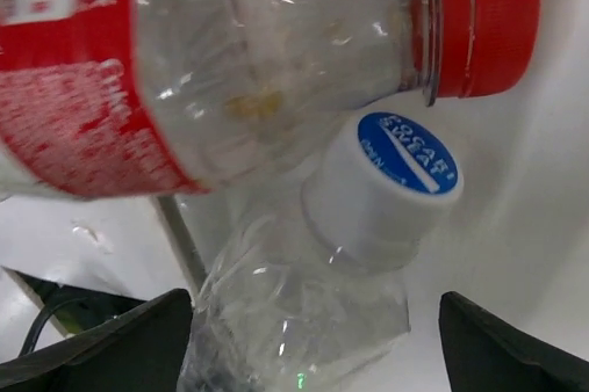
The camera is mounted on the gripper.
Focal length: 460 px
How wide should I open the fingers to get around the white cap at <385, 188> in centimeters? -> 2.9
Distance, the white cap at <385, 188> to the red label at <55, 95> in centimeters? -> 6.1
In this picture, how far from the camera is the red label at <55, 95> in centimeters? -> 7.4
